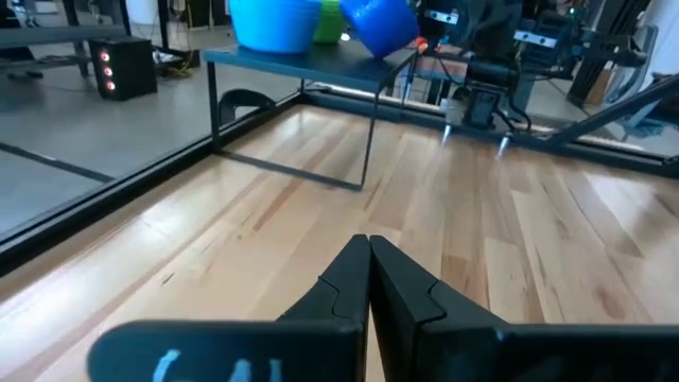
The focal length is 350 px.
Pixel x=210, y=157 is 0 millimeters above the tabletop.
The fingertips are 143 millimeters off the tabletop.
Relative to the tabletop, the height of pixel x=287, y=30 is 166 millimeters.
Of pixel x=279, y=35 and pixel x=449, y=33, pixel x=449, y=33 is higher.
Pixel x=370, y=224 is 0 millimeters above the tabletop.
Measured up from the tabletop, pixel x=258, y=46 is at 143 millimeters.
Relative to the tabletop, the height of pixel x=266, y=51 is 138 millimeters.
